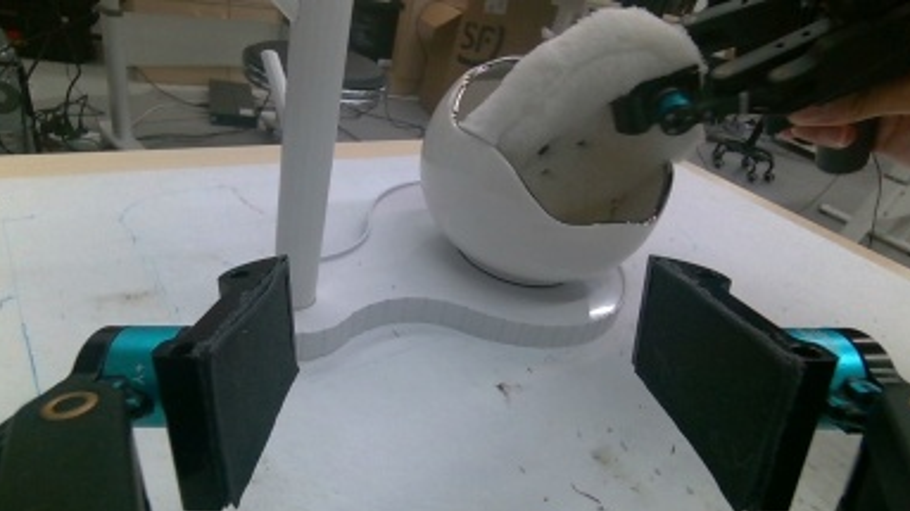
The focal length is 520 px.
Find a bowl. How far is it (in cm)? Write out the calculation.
Pixel: (512, 224)
Opposite edges: (431, 117), (631, 255)
Span in pixels = √((631 − 431)² + (255 − 117)²) = 243 px
Real span ≈ 12.6 cm
Depth = focal length × real span / span in pixels = 520 × 12.6 / 243 = 27.0 cm
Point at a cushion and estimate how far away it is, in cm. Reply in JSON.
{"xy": [580, 108], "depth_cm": 23.3}
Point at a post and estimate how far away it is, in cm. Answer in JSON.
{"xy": [314, 117], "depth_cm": 19.2}
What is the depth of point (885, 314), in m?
0.412
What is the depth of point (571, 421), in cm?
23.5
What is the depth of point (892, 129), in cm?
26.5
